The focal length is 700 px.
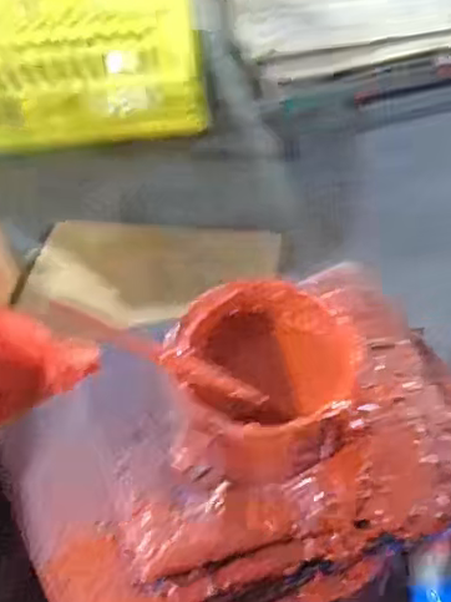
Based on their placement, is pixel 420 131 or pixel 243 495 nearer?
pixel 243 495

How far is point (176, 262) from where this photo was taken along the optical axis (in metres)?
1.30

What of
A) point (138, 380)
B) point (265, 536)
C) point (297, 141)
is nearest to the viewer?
point (265, 536)

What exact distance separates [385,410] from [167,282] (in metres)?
0.80

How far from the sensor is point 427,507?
51.6 cm

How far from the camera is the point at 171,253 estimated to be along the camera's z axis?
1.30 metres

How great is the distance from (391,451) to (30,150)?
0.95m

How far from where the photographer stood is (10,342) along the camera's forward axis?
0.75 meters

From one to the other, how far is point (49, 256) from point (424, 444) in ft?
2.76

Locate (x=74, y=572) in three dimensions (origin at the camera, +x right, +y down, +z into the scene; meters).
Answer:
(-0.122, 0.218, 0.549)

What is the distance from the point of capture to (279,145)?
1.28 m

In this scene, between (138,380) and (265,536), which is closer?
(265,536)

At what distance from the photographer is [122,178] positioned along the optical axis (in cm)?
133.5

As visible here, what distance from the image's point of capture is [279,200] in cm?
128.1

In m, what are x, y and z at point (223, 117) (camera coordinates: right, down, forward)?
(0.000, -0.336, 1.388)

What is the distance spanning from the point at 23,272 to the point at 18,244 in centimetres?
9.3

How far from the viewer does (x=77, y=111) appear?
1.37m

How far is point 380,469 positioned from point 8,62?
42.93 inches

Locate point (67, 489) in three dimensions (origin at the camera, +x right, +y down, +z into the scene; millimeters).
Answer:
(-131, 157, 581)

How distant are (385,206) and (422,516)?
0.90 metres

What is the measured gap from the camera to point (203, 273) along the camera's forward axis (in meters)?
1.31

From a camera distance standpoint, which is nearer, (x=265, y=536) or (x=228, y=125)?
(x=265, y=536)

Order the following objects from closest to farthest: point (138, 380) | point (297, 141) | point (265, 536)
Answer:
point (265, 536) → point (138, 380) → point (297, 141)
